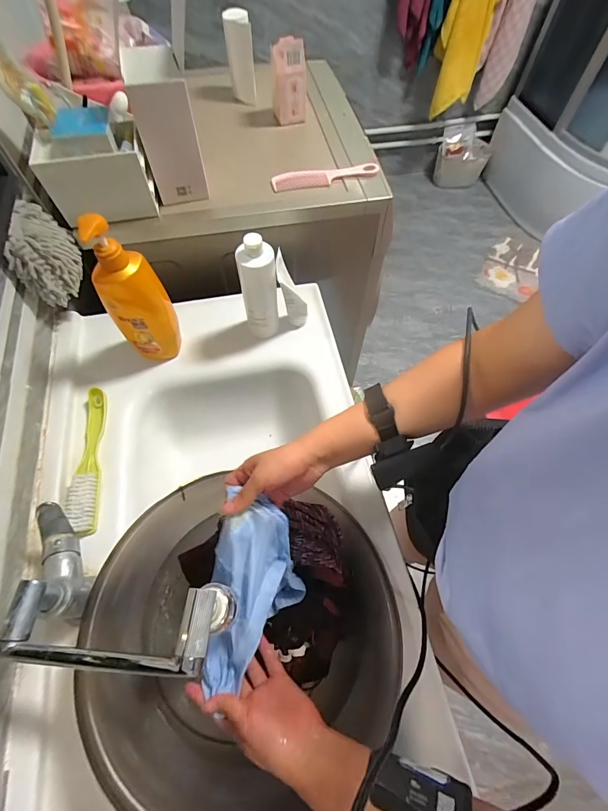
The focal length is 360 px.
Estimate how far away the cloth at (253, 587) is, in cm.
45.2
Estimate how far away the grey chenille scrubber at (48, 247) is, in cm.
60.5
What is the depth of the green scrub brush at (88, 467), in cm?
57.4
